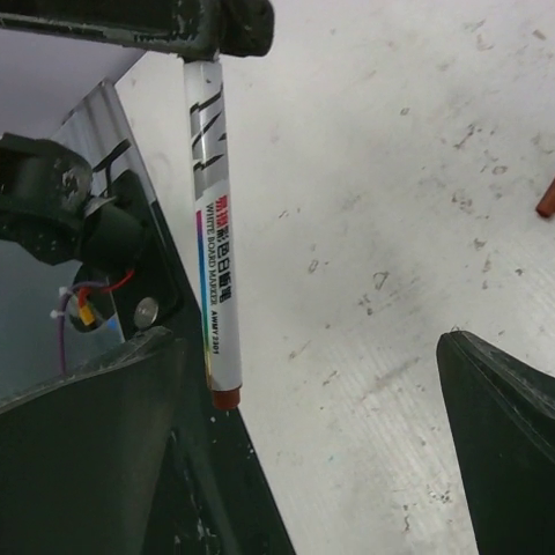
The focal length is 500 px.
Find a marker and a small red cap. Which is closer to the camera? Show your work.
Marker: at (201, 72), depth ≈ 12.3 cm
Small red cap: at (226, 398), depth ≈ 14.8 cm
Compare the depths: 12.3 < 14.8
Closer: marker
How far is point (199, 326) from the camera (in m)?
0.436
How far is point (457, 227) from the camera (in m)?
0.348
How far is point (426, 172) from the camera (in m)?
0.375
